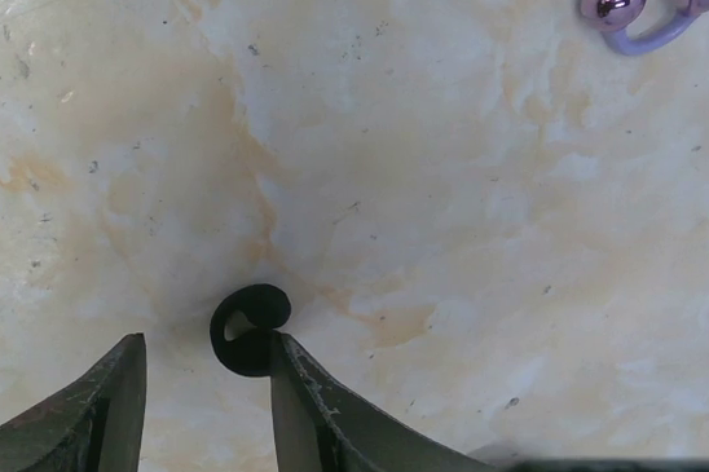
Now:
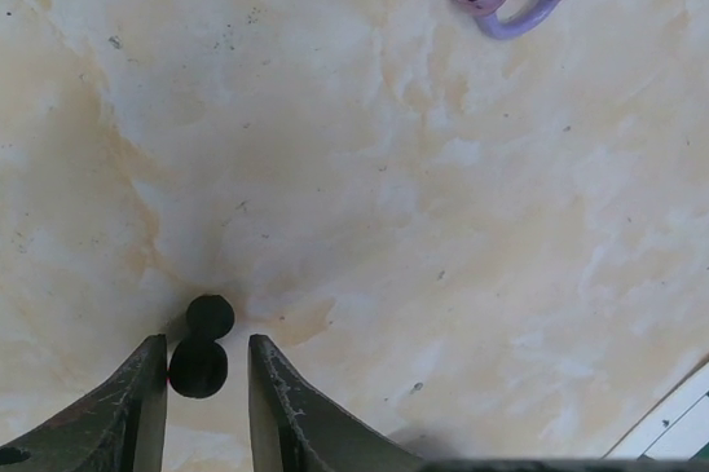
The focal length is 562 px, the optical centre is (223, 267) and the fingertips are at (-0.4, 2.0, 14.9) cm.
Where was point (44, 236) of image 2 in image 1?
[173, 221]
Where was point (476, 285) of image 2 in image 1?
[584, 303]
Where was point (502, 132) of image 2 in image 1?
[624, 149]
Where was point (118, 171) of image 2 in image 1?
[244, 166]
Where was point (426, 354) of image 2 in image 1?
[525, 370]
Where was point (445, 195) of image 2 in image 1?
[557, 209]
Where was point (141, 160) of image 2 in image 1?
[266, 158]
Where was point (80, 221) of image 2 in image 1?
[206, 210]
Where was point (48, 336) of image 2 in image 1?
[165, 315]
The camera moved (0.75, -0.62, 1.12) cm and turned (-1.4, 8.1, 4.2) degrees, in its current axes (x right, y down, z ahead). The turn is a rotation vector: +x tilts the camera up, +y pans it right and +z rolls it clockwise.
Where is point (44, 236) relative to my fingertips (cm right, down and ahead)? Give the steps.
In image 1: (173, 221)
Lens distortion: small
Corrected for the turn = (173, 221) rotated by (1.4, -8.1, -4.2) degrees = (87, 213)
Shift in x = 87 - 44 = 43 px
Pixels from centre = 87 - 223 = -136 px
Depth = (focal length · move right - pixels from centre · move ahead) / shift = (562 · 0.75 - (-136) · 1.12) / 43 = (421.5 - (-152.32)) / 43 = 573.82 / 43 = 13.3 cm
Right of the camera = (x - centre x) · depth / focal length = (44 - 223) · 13.3 / 562 = -4.2 cm
Down from the camera = (y - centre y) · depth / focal length = (236 - 267) · 13.3 / 562 = -0.7 cm
Offset = (right, down, depth) - fingertips = (-4.2, -0.7, 13.3) - (-0.4, 2.0, 14.9) = (-3.8, -2.7, -1.6) cm
Between the fingers? no
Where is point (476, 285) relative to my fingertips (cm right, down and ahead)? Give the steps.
In image 1: (584, 303)
Lens distortion: small
Corrected for the turn = (584, 303) rotated by (1.4, -8.1, -4.2) degrees = (481, 265)
Shift in y = 265 - 285 = -20 px
Pixels from centre = 265 - 267 = -2 px
Depth = (focal length · move down - pixels from centre · move ahead) / shift = (562 · (-0.62) - (-2) · 1.12) / (-20) = (-348.44 - (-2.24)) / (-20) = -346.2 / (-20) = 17.3 cm
Right of the camera = (x - centre x) · depth / focal length = (476 - 223) · 17.3 / 562 = 7.8 cm
Down from the camera = (y - centre y) · depth / focal length = (285 - 267) · 17.3 / 562 = 0.6 cm
Offset = (right, down, depth) - fingertips = (7.8, 0.6, 17.3) - (-0.4, 2.0, 14.9) = (8.2, -1.4, 2.4) cm
Between the fingers? no
